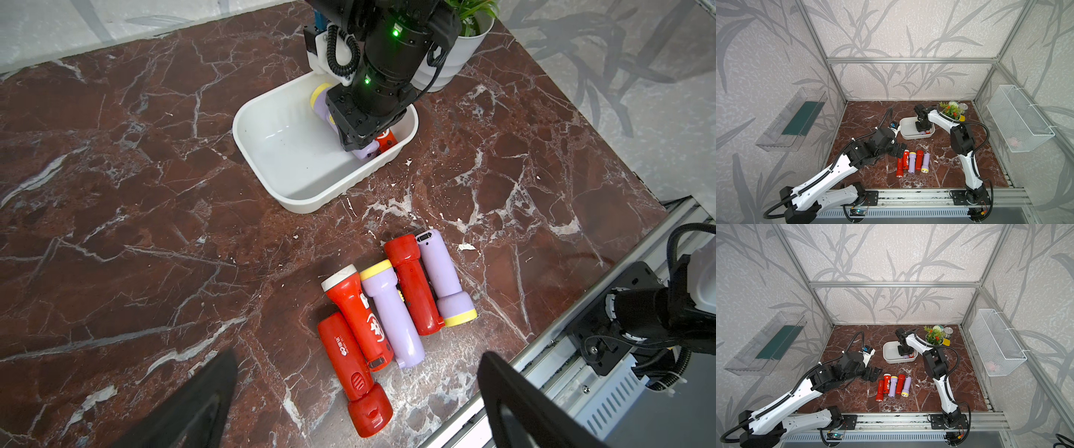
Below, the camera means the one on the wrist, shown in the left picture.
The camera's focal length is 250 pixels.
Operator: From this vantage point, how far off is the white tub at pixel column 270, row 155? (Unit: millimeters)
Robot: 388 millimeters
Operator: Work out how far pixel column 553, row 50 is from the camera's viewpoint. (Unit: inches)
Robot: 22.8 inches
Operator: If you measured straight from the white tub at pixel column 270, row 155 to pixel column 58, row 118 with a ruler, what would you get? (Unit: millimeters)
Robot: 302 millimeters
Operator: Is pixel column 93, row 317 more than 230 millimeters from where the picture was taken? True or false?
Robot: True
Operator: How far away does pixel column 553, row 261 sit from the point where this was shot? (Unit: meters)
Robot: 0.404 meters
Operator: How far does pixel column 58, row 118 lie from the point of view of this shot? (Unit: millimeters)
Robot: 361 millimeters
